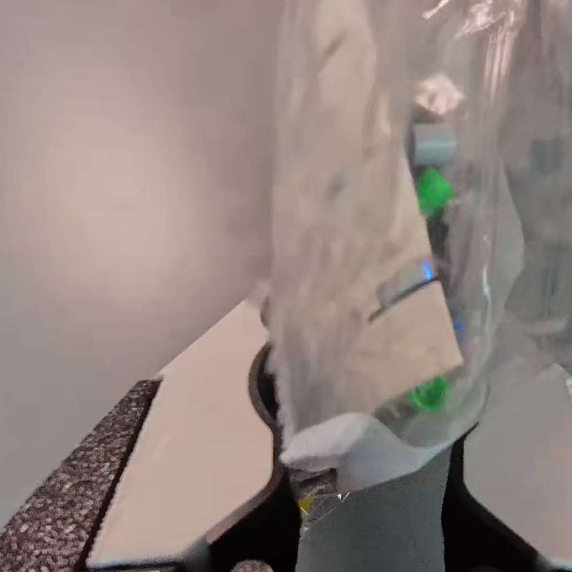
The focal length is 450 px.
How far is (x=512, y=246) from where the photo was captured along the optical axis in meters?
0.222

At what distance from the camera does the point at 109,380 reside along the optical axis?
7.90 inches

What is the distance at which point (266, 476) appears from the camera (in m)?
0.072

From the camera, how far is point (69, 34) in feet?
1.109

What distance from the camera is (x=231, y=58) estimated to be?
12.96 inches
